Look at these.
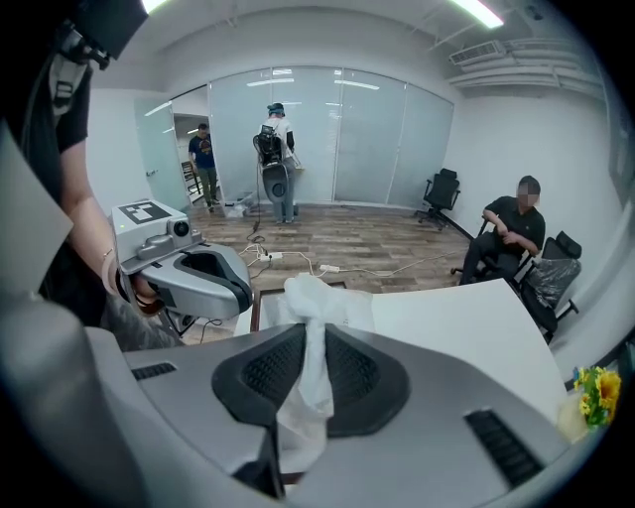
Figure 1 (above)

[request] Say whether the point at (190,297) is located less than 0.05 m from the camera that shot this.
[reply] no
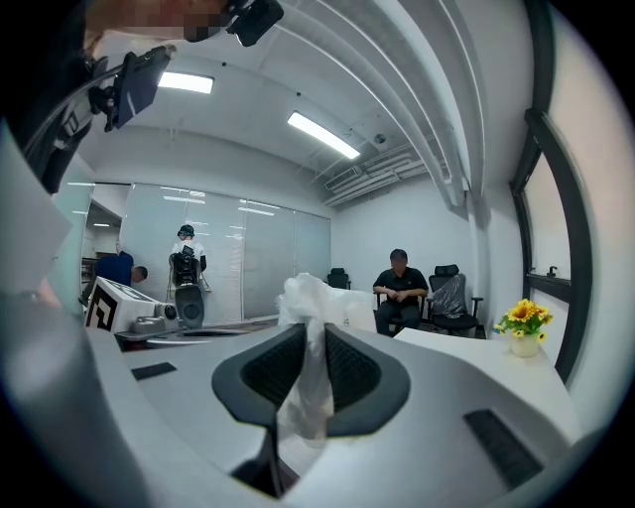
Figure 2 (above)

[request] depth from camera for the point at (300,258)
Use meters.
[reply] 3.45 m
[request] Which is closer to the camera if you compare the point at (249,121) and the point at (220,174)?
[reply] the point at (249,121)
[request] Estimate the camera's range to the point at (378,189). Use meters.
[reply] 3.25 m
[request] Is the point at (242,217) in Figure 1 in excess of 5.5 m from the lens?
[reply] no
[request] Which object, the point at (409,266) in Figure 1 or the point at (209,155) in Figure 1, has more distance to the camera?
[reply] the point at (209,155) in Figure 1
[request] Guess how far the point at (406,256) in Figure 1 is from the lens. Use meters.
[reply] 1.69 m
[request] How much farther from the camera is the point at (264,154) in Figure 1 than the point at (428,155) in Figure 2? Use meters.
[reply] 0.57 m
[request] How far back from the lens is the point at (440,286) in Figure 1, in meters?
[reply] 1.30 m
